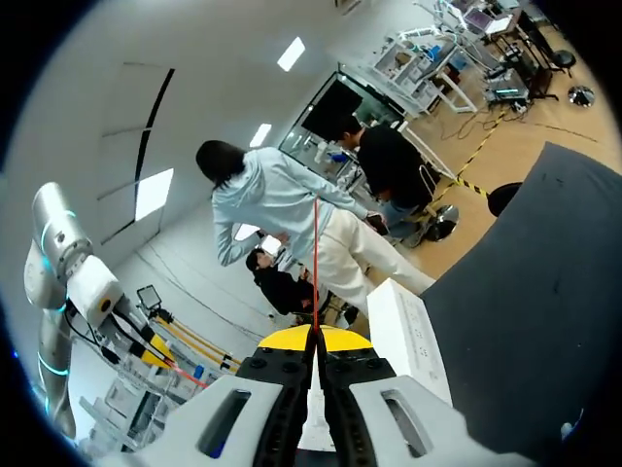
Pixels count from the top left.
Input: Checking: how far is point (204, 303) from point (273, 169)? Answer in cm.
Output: roughly 233.4 cm
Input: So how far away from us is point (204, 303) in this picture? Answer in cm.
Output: roughly 233.4 cm
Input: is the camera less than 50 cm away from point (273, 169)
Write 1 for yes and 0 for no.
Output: 0
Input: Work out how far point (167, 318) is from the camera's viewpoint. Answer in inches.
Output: roughly 57.6 in
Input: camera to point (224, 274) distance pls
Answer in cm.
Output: roughly 289.3 cm
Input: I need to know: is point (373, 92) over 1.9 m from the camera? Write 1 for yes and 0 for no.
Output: 1
